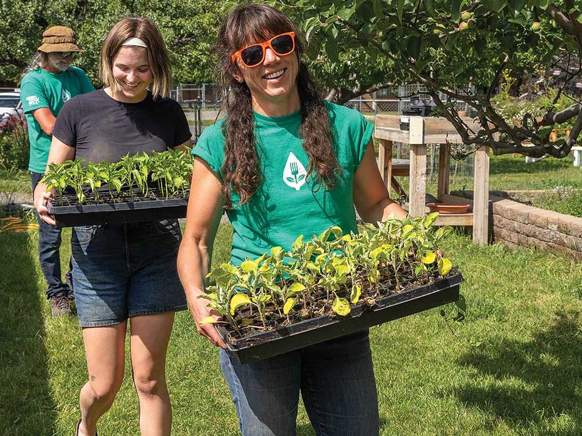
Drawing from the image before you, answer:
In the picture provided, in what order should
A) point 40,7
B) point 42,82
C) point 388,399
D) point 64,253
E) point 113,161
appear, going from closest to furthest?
point 113,161 → point 388,399 → point 42,82 → point 64,253 → point 40,7

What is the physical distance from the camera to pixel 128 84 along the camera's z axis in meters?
3.38

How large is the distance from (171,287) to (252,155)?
44.7 inches

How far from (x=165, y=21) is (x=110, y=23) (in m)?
1.31

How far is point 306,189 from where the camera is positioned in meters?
2.38

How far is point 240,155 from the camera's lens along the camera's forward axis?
2.31 metres

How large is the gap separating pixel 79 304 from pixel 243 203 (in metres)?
1.25

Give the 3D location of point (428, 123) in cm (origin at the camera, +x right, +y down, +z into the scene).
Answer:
(137, -94, 753)

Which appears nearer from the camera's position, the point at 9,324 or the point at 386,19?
the point at 386,19

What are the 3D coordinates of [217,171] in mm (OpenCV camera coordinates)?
(-232, -146, 2381)

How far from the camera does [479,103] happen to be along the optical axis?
11.3 feet

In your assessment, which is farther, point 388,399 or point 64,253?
point 64,253

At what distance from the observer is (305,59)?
2636mm

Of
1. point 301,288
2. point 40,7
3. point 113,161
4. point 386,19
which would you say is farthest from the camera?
point 40,7

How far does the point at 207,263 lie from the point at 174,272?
912 millimetres

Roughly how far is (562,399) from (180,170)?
2.52 m

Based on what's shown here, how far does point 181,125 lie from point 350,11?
1601 mm

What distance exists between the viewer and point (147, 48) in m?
3.38

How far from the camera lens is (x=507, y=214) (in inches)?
305

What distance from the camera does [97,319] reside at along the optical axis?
10.5 feet

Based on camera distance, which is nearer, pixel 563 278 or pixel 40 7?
pixel 563 278

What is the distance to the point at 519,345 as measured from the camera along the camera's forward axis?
501 cm

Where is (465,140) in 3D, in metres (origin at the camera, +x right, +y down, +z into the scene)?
(0.76, -0.34, 3.31)
